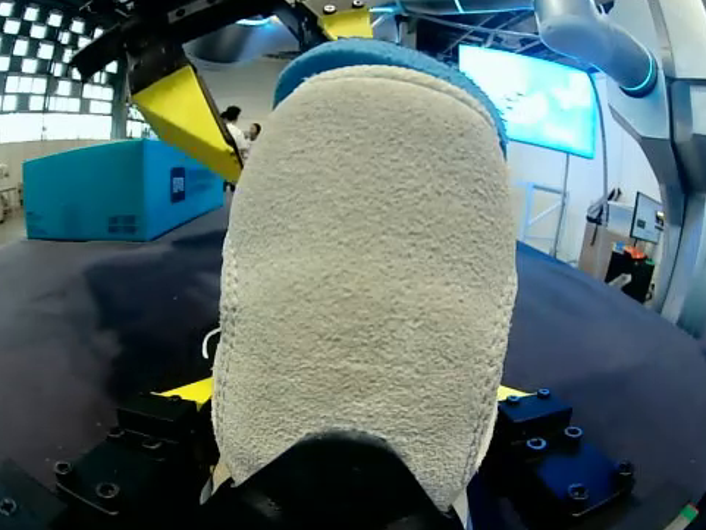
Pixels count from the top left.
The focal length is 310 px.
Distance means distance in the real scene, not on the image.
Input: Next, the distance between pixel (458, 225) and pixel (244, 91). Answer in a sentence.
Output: The distance separating pixel (458, 225) and pixel (244, 91) is roughly 5.784 metres.
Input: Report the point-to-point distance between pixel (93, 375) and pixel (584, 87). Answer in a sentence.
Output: distance from pixel (93, 375) to pixel (584, 87) is roughly 2.554 metres
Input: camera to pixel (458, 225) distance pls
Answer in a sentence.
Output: Measured from the camera, pixel (458, 225) is 0.052 metres away.
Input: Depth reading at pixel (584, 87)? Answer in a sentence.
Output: The camera sees pixel (584, 87) at a depth of 1.438 metres.
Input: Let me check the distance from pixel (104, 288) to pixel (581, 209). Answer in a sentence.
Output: A straight line from pixel (104, 288) to pixel (581, 209) would be 3.708 metres long.
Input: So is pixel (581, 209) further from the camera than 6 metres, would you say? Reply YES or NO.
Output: NO.
